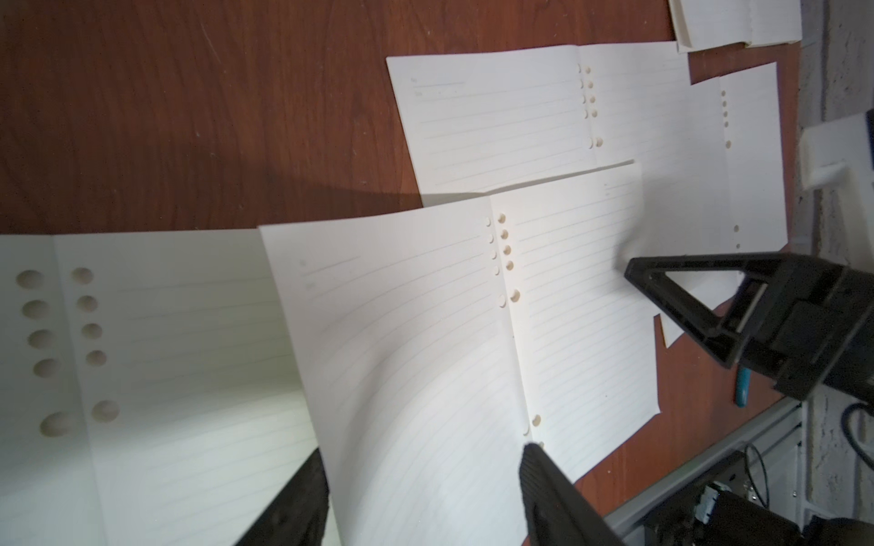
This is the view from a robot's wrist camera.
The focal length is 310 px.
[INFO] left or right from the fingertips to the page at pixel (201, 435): Left
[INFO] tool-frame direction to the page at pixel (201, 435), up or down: Down
